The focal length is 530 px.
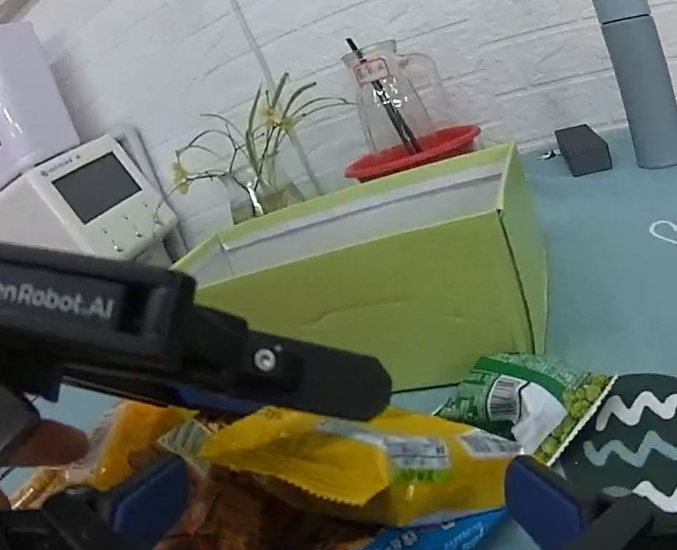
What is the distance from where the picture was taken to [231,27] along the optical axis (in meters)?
0.798

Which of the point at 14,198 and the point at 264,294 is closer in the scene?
the point at 264,294

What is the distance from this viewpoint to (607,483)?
18.0cm

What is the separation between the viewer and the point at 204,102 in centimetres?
87.2

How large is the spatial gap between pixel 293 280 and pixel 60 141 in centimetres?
77.2

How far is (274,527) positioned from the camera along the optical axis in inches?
7.10

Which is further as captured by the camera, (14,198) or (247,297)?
(14,198)

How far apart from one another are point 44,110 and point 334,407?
924mm

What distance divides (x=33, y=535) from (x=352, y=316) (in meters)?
0.223

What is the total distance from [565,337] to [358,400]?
0.191 meters

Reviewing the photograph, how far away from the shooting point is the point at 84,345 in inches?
3.76

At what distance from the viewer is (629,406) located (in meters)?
0.210

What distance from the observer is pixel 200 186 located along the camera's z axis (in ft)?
3.098

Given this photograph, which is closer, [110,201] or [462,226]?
[462,226]

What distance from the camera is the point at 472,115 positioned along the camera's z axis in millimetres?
741

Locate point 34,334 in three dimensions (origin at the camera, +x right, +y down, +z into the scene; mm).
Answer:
(-59, 10, 92)

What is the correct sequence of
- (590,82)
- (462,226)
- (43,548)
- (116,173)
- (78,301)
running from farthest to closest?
1. (116,173)
2. (590,82)
3. (462,226)
4. (78,301)
5. (43,548)

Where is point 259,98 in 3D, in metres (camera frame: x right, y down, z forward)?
(-0.127, -0.286, 0.833)

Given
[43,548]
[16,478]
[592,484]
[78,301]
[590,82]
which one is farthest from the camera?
[590,82]

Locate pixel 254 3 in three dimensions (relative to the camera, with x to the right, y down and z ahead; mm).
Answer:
(-133, -432, 769)

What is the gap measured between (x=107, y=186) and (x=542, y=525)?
2.985ft

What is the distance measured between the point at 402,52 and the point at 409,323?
581mm

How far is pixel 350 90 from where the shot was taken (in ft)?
2.575
